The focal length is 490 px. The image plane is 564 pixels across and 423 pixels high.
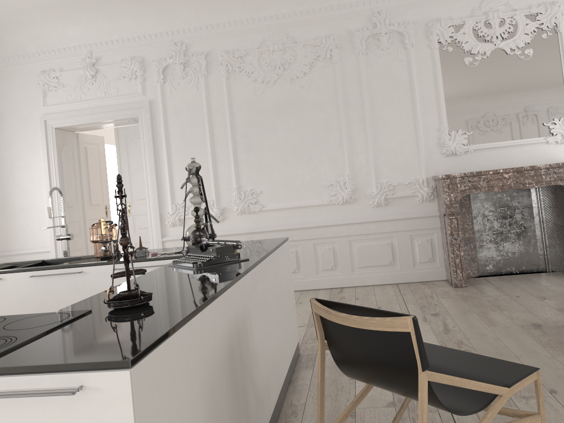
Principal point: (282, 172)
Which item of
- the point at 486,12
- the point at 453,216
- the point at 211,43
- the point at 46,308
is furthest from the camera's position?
the point at 211,43

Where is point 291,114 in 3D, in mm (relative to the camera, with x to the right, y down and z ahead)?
(121, -729, 6092)

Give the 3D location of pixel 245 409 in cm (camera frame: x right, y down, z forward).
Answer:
(-15, 99, 203)

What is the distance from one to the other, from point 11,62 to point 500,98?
6377 mm

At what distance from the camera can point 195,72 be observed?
20.6ft

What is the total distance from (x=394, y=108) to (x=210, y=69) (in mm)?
2370

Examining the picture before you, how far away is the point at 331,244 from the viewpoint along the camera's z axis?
598 cm

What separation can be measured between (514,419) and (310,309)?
9.09ft

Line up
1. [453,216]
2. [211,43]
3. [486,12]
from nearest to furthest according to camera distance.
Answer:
1. [453,216]
2. [486,12]
3. [211,43]

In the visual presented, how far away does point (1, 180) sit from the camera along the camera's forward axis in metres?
6.67

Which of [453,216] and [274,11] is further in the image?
[274,11]

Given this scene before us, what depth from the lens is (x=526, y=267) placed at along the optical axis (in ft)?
18.8

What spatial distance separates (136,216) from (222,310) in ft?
17.8

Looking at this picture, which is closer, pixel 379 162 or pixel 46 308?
pixel 46 308

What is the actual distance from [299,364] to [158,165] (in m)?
3.65

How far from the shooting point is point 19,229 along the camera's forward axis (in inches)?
260

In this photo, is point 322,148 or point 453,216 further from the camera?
point 322,148

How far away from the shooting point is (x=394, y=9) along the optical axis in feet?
19.4

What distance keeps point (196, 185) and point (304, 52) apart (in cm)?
322

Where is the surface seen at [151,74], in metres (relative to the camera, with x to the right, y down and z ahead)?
(-1.71, -1.28, 6.38)

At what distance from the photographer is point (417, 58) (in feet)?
19.3

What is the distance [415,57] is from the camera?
232 inches

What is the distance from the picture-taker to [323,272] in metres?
5.98
